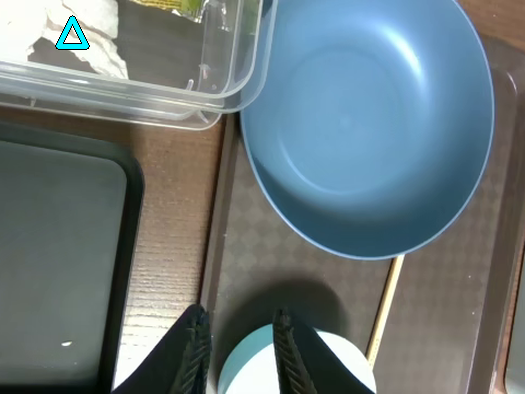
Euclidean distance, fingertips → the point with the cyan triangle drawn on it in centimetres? The fingertips are 19.1 cm from the point with the cyan triangle drawn on it.
